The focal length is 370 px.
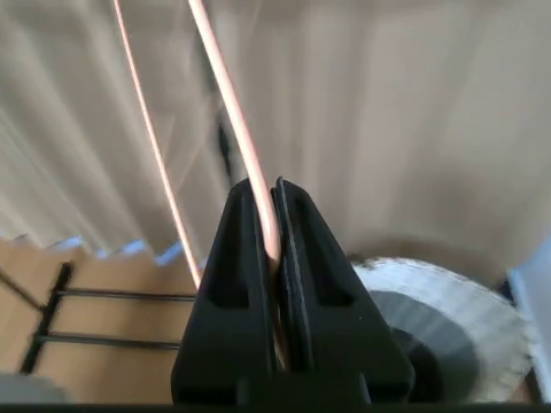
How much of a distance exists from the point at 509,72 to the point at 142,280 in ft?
3.782

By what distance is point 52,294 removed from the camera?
123.2 cm

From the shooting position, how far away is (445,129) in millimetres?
795

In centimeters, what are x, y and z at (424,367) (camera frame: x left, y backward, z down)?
(-36.9, -96.6, 40.3)

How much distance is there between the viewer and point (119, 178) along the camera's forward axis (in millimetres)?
988

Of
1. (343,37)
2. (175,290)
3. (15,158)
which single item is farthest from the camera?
(175,290)

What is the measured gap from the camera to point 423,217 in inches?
40.77

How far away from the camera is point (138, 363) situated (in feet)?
3.624

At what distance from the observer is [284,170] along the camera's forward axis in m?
0.909

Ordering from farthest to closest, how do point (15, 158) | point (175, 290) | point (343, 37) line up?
point (175, 290)
point (15, 158)
point (343, 37)

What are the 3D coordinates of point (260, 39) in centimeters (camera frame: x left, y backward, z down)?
(2.7, -63.0, -28.2)

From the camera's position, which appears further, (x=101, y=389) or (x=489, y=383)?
(x=101, y=389)

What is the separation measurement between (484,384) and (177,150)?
0.837 metres

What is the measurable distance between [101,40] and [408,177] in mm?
714

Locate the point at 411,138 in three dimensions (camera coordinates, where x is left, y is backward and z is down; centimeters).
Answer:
(-28.5, -81.6, -14.4)

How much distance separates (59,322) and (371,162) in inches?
43.73

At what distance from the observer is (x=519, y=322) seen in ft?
2.514

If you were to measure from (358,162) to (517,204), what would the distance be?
434 millimetres

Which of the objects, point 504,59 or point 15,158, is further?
point 15,158

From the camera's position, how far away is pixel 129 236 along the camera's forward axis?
1302 mm

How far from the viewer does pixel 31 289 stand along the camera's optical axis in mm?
1265

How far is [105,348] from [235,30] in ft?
3.365
